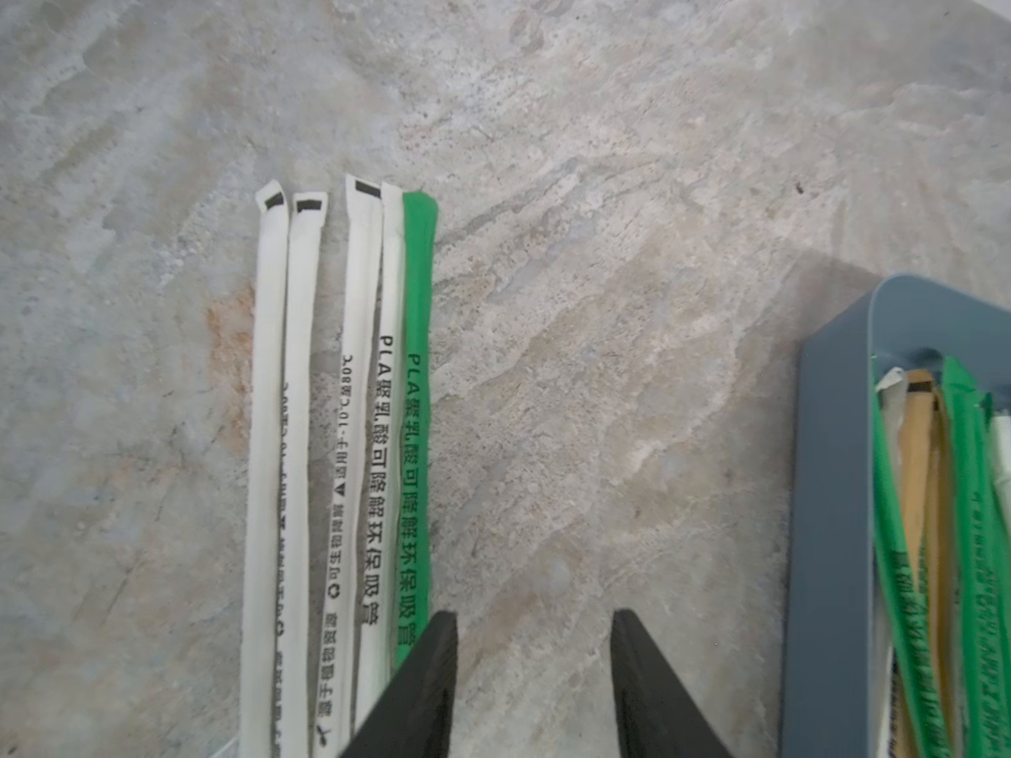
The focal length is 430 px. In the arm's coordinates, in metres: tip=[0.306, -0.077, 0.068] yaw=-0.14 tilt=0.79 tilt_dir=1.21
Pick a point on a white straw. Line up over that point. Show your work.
White straw: at (273, 209)
Going straight down, the gripper lands at: (503, 588)
Error right in the picture ≈ -0.091 m
Error up in the picture ≈ 0.128 m
Picture right, in the arm's axes = (cos(yaw), sin(yaw)) = (cos(-0.14), sin(-0.14)) = (0.990, -0.140)
Picture up, in the arm's axes = (-sin(yaw), cos(yaw)) = (0.140, 0.990)
Move = error right × picture right + error up × picture up = -0.091 × (0.990, -0.140) + 0.128 × (0.140, 0.990) = (-0.072, 0.139) m
Goal = tip + move = (0.306, -0.077) + (-0.072, 0.139) = (0.234, 0.062) m
Length of the move = √((-0.072)² + 0.139²) = 0.157 m
Already lined up (within 0.02 m)? 0.157 ≥ 0.02, so no
